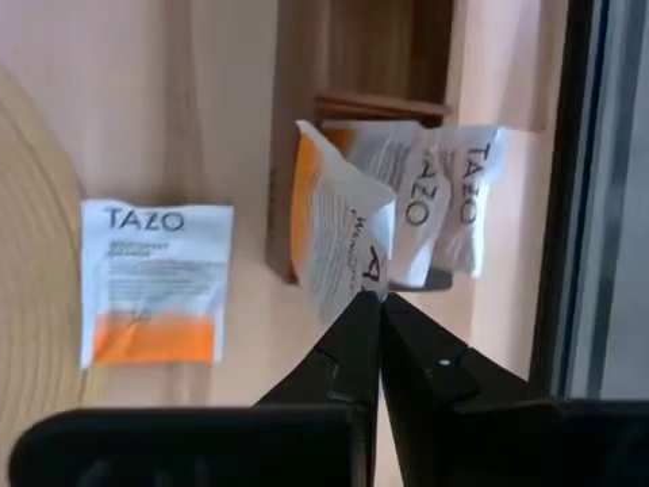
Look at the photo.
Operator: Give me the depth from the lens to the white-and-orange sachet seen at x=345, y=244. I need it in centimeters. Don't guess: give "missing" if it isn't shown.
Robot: about 11.4 cm
